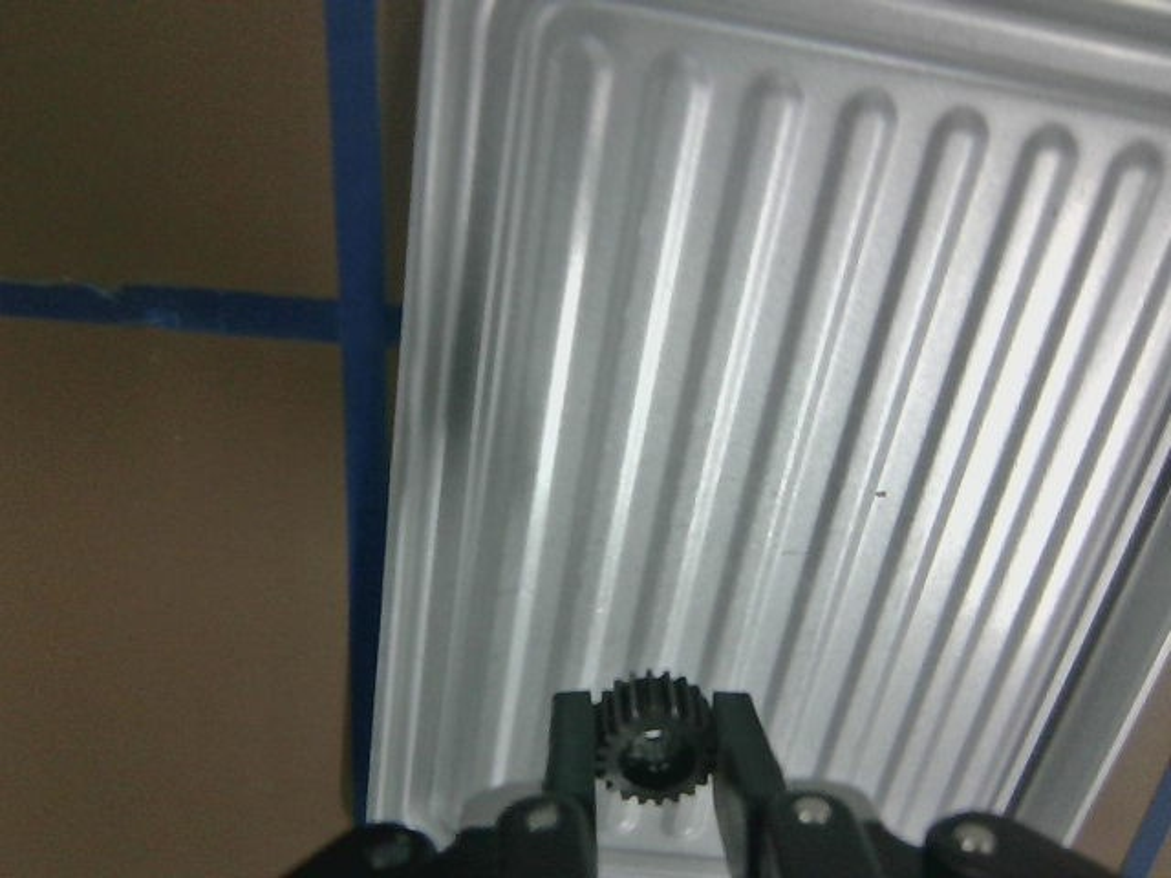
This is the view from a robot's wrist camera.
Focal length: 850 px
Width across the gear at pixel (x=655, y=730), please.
0.019m.

